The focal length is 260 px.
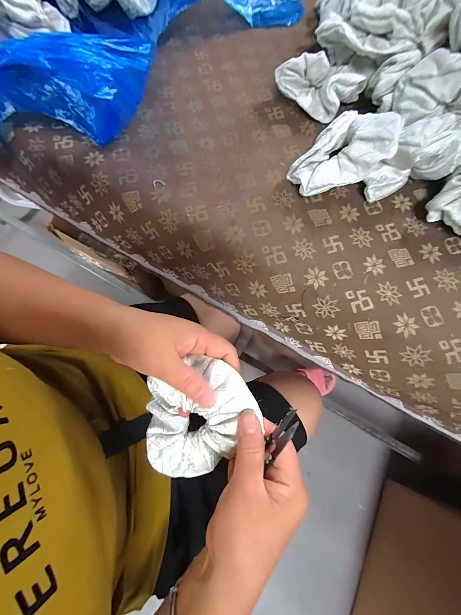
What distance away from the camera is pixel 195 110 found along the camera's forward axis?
335 millimetres

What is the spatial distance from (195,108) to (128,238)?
19.2cm

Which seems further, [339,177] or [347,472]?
[347,472]

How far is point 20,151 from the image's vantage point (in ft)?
1.044

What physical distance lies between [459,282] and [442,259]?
0.028 metres

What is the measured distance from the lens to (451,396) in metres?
0.256

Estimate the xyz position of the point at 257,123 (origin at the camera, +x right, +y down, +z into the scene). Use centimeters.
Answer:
(3.4, -23.3, 33.0)

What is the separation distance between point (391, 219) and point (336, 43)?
230 mm

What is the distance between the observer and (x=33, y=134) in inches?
12.16

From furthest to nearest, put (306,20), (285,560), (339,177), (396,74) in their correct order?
(285,560), (306,20), (396,74), (339,177)

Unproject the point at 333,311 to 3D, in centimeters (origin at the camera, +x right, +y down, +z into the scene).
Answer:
(10.2, 0.4, 25.6)

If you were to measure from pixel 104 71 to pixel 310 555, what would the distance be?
1.201 metres

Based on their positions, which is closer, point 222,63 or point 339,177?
point 339,177

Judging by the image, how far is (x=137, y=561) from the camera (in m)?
0.274

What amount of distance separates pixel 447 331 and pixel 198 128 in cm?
35.5

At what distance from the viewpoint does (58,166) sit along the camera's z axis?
0.309 metres

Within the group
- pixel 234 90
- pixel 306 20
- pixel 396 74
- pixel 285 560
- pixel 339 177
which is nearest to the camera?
pixel 339 177

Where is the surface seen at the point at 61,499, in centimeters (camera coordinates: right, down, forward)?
(-11.6, 13.2, 17.9)

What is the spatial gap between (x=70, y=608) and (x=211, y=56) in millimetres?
582

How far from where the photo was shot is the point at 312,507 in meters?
0.858

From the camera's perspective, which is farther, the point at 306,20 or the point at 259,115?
the point at 306,20

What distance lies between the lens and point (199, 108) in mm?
338

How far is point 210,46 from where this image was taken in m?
0.380
